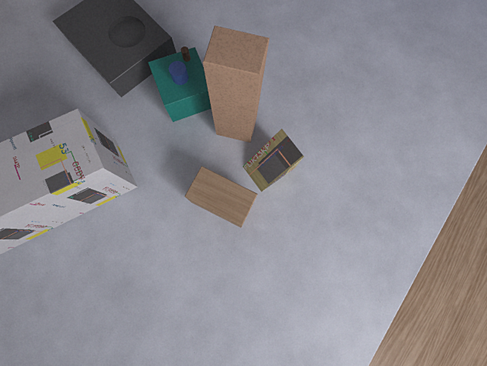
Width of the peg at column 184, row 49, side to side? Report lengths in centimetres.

0.9

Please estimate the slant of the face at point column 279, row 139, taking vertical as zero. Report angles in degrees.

48

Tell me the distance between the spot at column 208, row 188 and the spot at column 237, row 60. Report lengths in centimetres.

13.2

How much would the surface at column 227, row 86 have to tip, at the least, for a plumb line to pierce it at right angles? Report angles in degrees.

90

